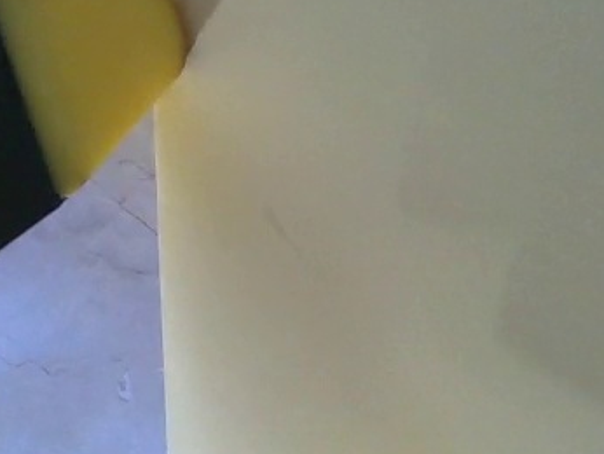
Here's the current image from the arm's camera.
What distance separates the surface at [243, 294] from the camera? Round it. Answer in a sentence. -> Along the camera's viewing axis, the surface at [243, 294] is 14 cm out.
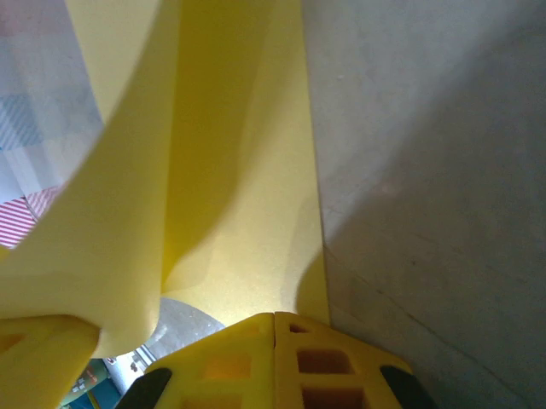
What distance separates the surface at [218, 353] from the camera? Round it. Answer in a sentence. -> Along the camera's viewing axis, the surface at [218, 353] is 7 cm out.
